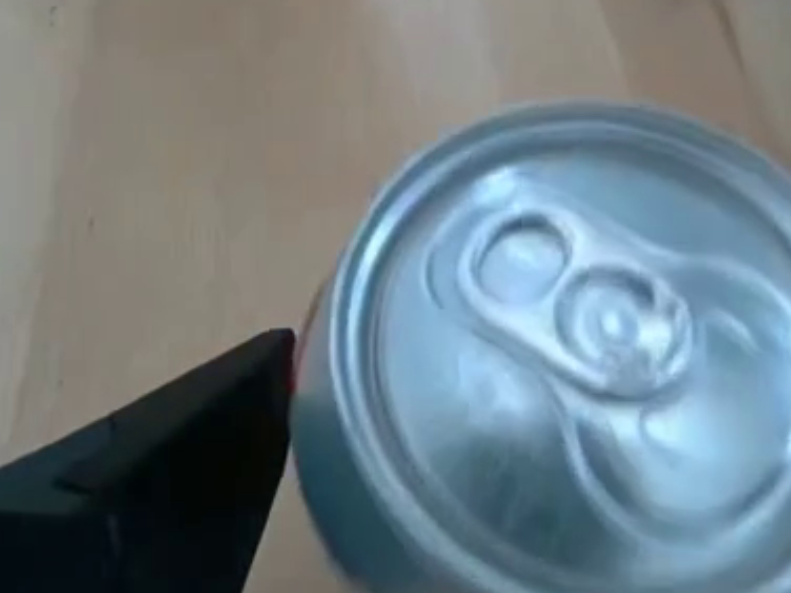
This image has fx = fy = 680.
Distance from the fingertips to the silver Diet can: 1.7 in.
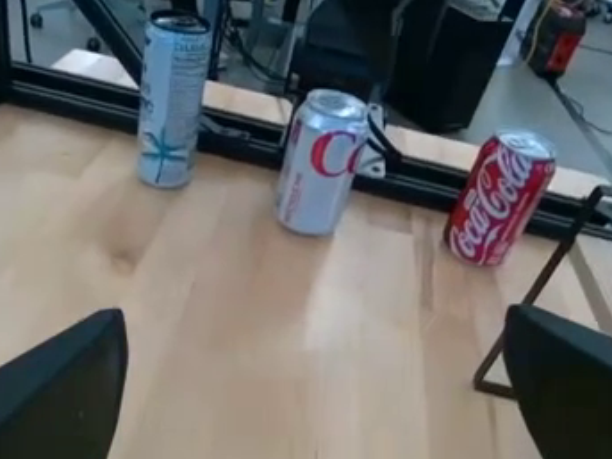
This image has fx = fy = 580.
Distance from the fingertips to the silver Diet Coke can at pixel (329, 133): 15.3 in.
